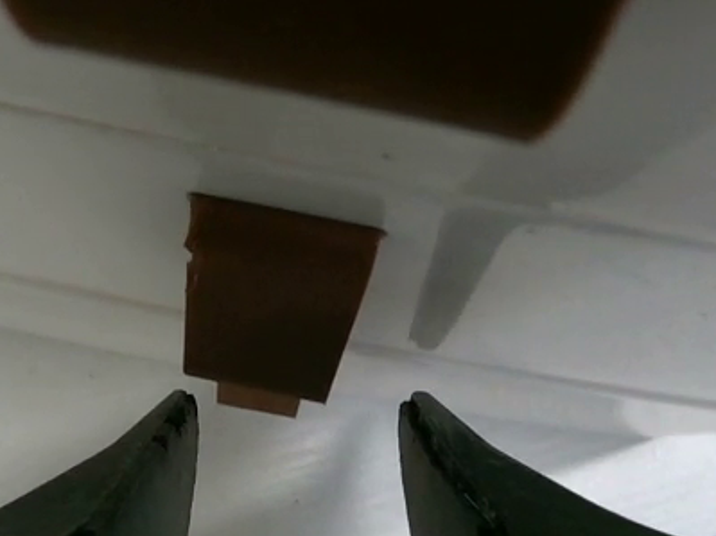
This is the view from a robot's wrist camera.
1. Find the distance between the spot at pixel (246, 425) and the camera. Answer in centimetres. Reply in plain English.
The distance from the camera to the spot at pixel (246, 425) is 19.3 cm.
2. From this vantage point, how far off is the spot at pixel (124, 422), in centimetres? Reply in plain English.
The spot at pixel (124, 422) is at a depth of 18.9 cm.
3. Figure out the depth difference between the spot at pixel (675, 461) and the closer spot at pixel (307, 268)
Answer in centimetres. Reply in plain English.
The difference in camera distance, the spot at pixel (675, 461) minus the spot at pixel (307, 268), is 9.3 cm.
